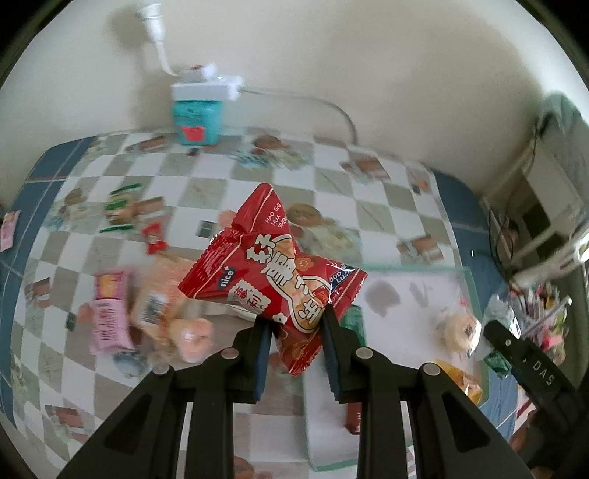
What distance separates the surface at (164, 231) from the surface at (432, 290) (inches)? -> 15.5 inches.
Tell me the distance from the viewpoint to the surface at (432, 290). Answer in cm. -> 29.5 centimeters.
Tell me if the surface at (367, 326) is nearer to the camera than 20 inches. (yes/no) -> Yes.
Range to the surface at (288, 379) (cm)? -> 21.6 centimeters.
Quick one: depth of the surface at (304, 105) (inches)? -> 14.1 inches.
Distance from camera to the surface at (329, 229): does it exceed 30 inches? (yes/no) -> No.
